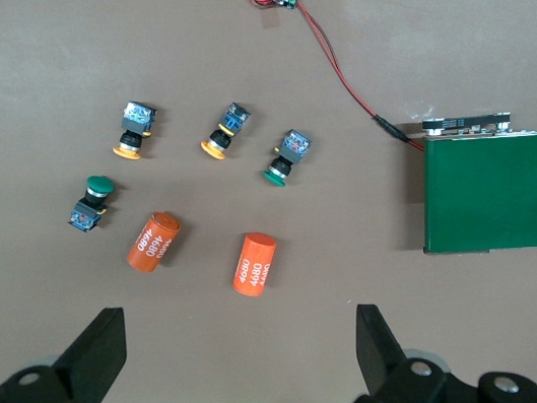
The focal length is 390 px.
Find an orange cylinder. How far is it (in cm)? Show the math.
Location: (159, 230)
Endpoints: (136, 269), (170, 215)
Span in the image = sqrt((170 - 136)^2 + (269 - 215)^2) = 64 px
Actual span: about 9.1 cm
Depth = focal length * actual span / span in the image = 390 * 9.1 / 64 = 55.5 cm
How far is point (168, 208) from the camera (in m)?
0.60
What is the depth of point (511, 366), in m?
0.61
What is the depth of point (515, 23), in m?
0.53
